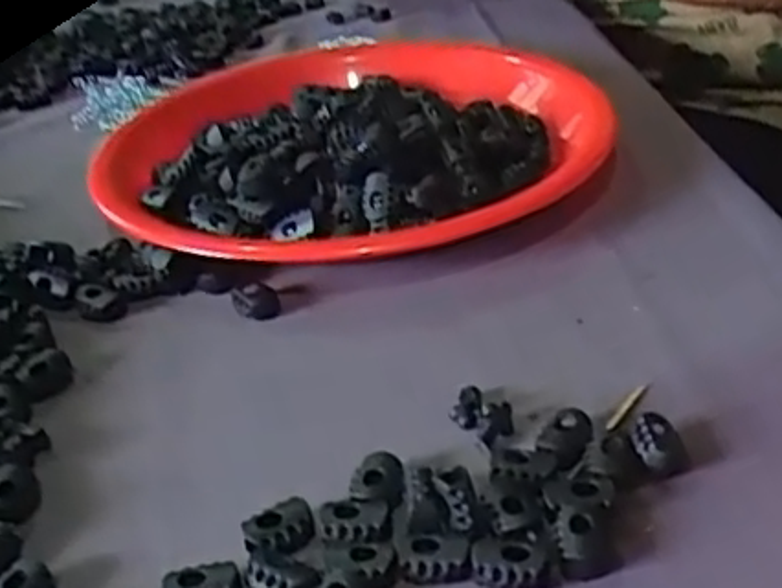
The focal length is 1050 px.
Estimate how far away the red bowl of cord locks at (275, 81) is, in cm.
55.5
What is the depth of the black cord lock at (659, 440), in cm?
34.0
